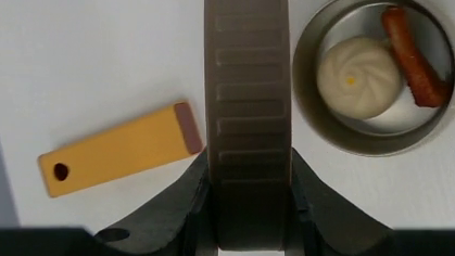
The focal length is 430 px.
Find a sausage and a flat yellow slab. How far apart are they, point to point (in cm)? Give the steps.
Sausage: at (414, 56), depth ~ 27.4 cm
Flat yellow slab: at (117, 154), depth ~ 41.4 cm
Gap across the image ~ 25.2 cm
Depth gap = 41.4 - 27.4 = 14.0 cm
Distance = sqrt(gap across the image**2 + depth gap**2) = sqrt(25.2**2 + 14.0**2) = 28.8 cm
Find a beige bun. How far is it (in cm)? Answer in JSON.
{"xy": [359, 76], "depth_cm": 28.6}
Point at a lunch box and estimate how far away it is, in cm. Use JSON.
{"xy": [378, 143], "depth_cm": 30.7}
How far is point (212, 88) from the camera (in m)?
0.104
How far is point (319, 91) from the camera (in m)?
0.309
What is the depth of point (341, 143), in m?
0.298
